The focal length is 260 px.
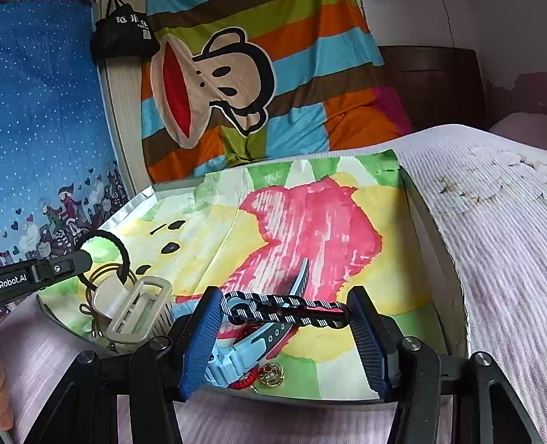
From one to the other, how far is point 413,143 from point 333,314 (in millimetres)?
320

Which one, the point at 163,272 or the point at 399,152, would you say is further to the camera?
the point at 399,152

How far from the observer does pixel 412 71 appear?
1136 mm

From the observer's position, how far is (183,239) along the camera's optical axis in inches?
11.06

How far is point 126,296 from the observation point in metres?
0.17

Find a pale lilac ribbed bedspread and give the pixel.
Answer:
(516,257)

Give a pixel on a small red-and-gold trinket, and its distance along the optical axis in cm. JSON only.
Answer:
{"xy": [263, 377], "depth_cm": 13.0}

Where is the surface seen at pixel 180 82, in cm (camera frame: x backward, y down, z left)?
(-117.9, -73.0, 49.0)

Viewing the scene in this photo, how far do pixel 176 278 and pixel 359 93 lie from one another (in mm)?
1222

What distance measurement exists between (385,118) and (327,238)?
3.342 ft

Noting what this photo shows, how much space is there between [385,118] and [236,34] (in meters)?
0.95

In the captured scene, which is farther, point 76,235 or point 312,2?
point 312,2

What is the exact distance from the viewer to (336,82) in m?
1.13

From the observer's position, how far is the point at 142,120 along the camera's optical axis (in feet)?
3.99

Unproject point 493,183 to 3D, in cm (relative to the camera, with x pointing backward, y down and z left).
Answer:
(-19.9, -4.1, -22.6)

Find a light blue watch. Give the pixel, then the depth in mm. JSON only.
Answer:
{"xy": [238, 352], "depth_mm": 119}

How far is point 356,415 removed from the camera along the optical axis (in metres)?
0.10

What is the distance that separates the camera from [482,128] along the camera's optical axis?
110.9 cm

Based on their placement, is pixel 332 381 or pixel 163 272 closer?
pixel 332 381

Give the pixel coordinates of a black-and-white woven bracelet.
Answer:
(285,311)

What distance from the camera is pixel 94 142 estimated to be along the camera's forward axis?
889mm
